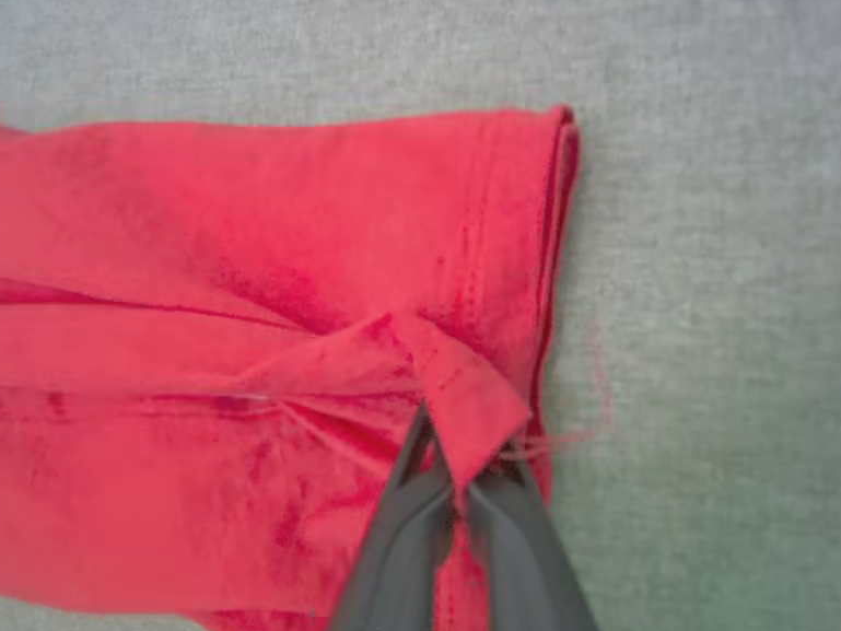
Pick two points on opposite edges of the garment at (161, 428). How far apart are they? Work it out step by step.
Actual span ≈ 12.8 cm
Edges: (160, 611), (165, 123)
Span in pixels = √((165 - 160)² + (611 - 123)²) = 488 px
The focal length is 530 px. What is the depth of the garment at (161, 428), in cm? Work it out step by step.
Distance = focal length · actual span / span in pixels = 530 · 12.8 / 488 = 13.9 cm
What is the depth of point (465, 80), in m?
0.123
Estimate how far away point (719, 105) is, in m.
0.106
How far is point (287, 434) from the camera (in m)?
0.129
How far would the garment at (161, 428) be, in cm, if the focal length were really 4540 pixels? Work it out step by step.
Distance = focal length · actual span / span in pixels = 4540 · 12.8 / 488 = 119.1 cm
